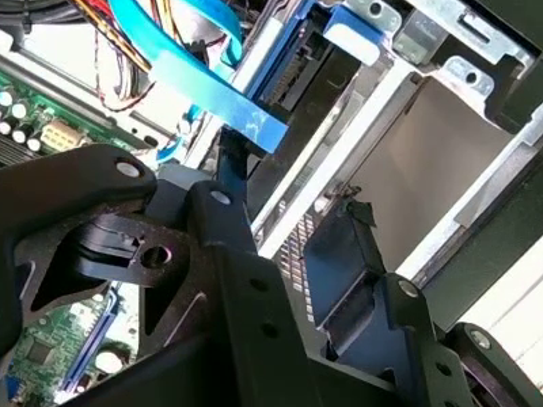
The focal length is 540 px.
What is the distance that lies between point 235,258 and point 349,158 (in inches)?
10.16

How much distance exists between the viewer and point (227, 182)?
13.1cm

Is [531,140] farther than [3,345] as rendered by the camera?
Yes

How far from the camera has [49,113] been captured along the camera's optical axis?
1.023 feet

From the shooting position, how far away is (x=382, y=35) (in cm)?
15.7

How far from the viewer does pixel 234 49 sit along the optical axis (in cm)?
22.3

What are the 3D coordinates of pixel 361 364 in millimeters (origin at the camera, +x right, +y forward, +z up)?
(19, 112, -34)

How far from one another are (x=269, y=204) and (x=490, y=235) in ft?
0.239

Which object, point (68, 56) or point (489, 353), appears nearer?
point (489, 353)

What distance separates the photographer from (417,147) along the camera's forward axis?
0.885ft

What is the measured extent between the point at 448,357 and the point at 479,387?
2.2cm

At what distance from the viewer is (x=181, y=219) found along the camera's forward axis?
0.111 metres

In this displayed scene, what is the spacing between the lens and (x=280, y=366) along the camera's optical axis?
0.074 m

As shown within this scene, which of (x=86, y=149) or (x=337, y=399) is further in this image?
(x=86, y=149)

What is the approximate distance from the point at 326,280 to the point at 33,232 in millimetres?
82

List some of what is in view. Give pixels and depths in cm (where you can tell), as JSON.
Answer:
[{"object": "flat blue cable", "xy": [215, 97]}, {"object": "metal cage", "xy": [441, 86]}, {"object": "disk", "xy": [299, 57], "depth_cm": 16.7}]

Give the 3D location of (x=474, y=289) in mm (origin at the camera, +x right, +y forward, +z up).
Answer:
(68, 178, -29)

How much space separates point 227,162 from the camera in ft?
0.464
